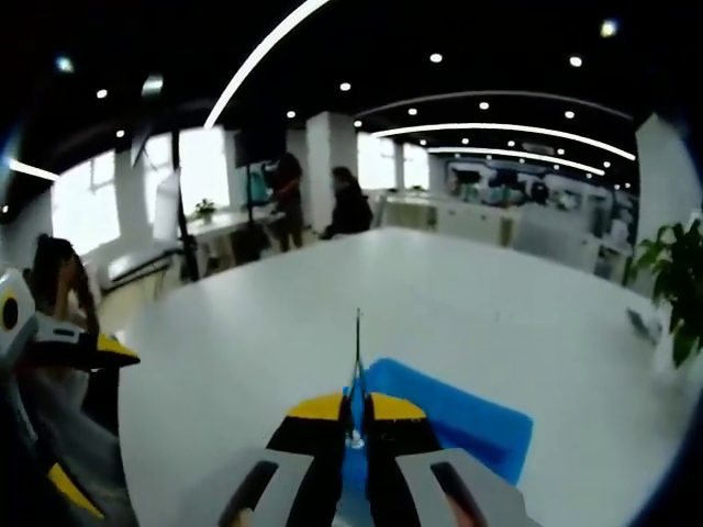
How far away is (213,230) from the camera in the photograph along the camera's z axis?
177.6 centimetres

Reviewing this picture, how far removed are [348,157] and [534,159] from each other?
414.4 cm

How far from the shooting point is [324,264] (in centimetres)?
66.9

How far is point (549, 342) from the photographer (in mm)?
285

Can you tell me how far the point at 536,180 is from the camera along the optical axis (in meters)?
3.467

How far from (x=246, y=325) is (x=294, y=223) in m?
2.275

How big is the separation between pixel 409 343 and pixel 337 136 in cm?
423.4

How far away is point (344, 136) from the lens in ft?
12.088

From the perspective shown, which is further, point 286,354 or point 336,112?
point 336,112

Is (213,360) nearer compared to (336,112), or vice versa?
(213,360)

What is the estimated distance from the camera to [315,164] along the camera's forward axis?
3.888 metres

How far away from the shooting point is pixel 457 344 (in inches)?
12.61

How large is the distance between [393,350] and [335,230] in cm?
169.4

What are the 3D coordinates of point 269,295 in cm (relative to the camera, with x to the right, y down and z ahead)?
(-18.8, 3.4, 49.1)

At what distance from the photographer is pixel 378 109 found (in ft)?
11.921

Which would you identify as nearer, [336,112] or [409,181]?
[336,112]

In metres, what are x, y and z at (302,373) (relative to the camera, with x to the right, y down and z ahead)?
(-0.067, 0.121, 0.281)
